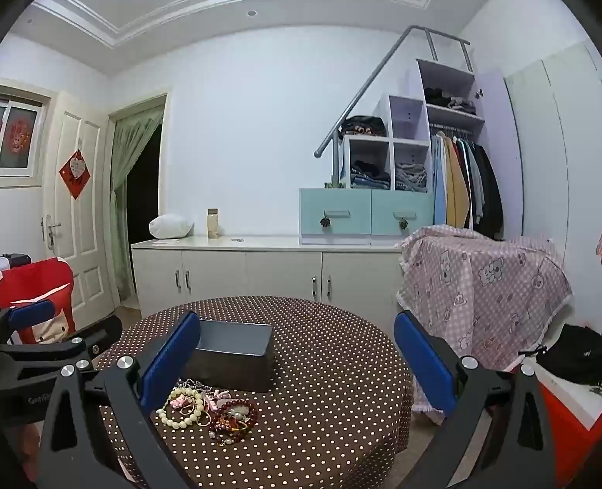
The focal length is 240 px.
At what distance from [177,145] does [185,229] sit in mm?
681

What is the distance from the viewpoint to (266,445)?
7.79 inches

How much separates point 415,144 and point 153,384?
1408mm

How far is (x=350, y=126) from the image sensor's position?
119.5 centimetres

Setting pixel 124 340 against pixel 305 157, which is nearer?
pixel 124 340

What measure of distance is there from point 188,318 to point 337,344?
38.0 centimetres

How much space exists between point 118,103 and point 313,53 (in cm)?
189.3

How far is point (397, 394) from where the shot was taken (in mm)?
273

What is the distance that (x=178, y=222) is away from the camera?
148.2 cm

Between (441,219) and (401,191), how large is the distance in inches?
10.15

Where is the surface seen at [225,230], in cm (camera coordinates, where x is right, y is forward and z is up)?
(-52.7, 162.7, 9.7)

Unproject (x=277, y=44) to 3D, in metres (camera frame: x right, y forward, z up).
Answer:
(-0.178, 1.402, 1.569)

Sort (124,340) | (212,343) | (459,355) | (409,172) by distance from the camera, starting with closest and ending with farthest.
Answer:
(212,343) → (124,340) → (459,355) → (409,172)

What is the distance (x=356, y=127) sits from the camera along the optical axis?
1.185m

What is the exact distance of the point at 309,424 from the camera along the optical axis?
0.235m

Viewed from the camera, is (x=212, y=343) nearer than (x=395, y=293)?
Yes

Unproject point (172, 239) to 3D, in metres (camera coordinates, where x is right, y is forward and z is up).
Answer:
(-0.860, 1.449, 0.033)

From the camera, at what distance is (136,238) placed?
84.10 inches

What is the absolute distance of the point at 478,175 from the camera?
40.83 inches

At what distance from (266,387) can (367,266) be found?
0.924m

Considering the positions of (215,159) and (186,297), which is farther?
(215,159)

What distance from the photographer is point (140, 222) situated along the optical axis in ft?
6.877

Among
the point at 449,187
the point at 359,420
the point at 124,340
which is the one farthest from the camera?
the point at 449,187
